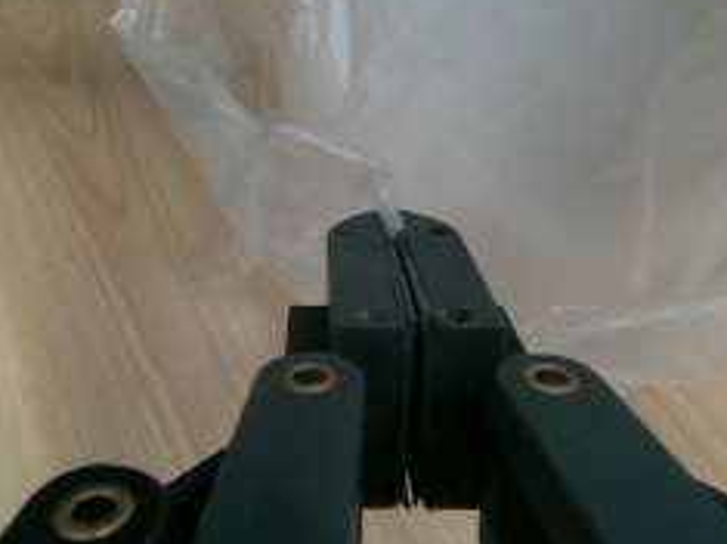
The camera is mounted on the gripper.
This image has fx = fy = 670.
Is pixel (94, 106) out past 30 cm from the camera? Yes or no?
no
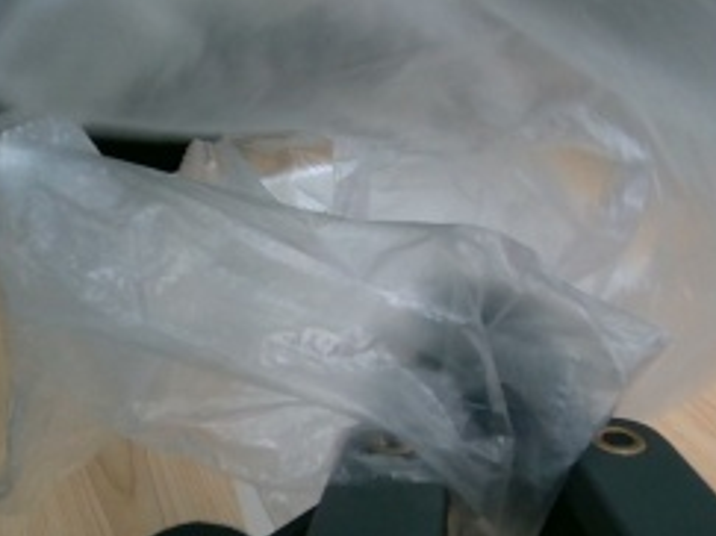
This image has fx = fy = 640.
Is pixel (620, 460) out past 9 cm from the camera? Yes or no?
no
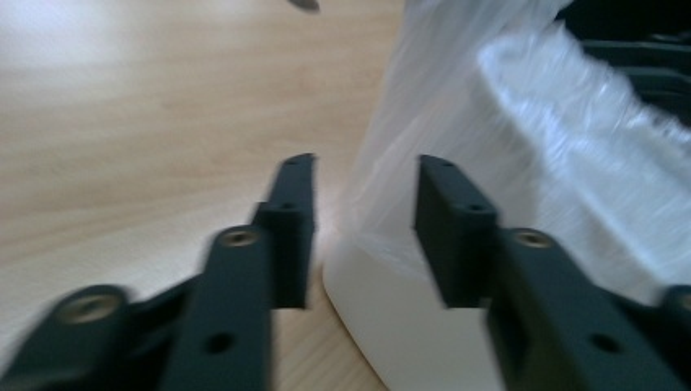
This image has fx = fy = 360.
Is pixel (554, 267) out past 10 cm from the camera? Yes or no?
no
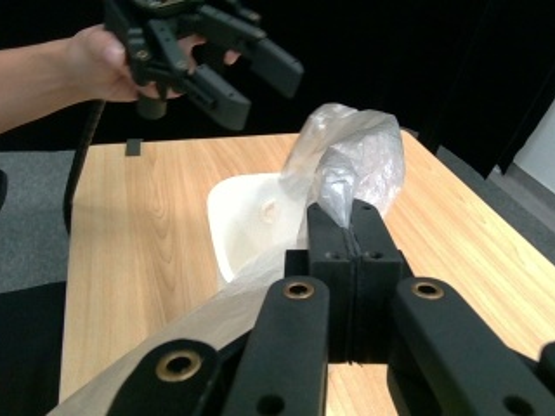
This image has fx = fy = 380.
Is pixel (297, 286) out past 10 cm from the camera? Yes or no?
no
